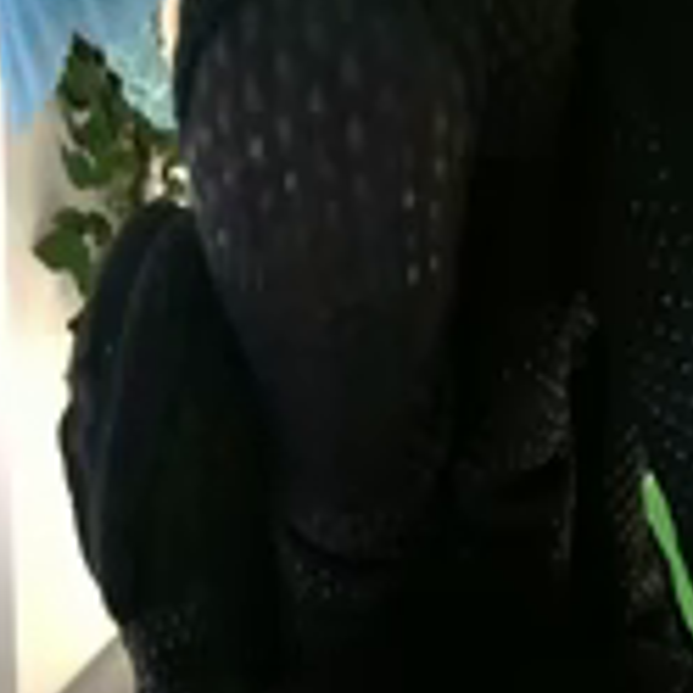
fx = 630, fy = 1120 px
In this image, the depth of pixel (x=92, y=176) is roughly 3.05 metres.
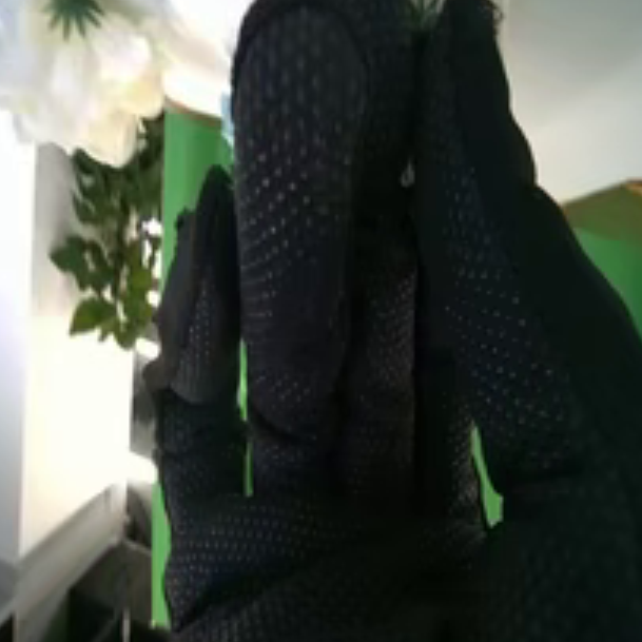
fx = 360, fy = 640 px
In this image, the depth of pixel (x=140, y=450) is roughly 3.70 metres.
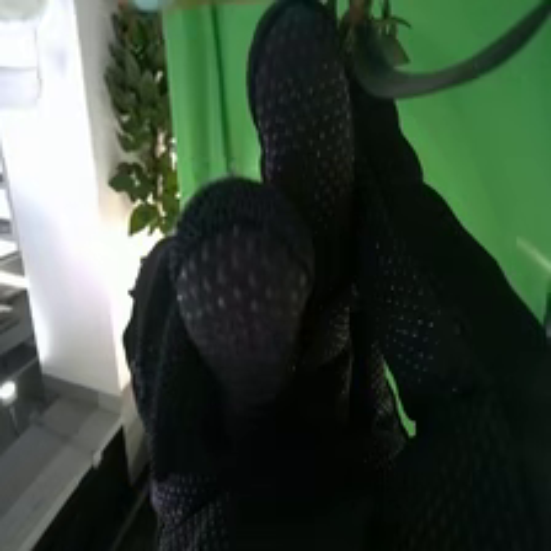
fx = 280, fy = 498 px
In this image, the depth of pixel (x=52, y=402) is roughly 3.28 metres.
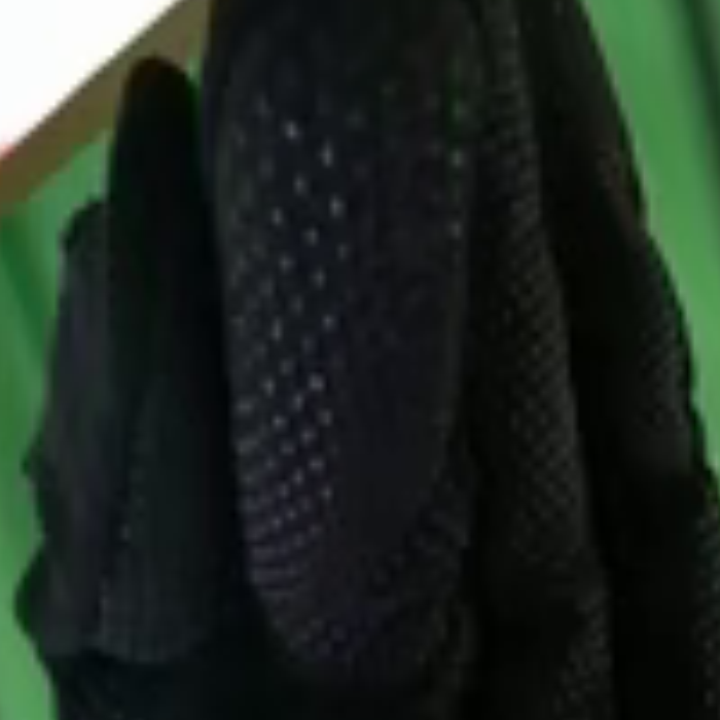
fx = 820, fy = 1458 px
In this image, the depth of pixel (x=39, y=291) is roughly 1.44 metres.
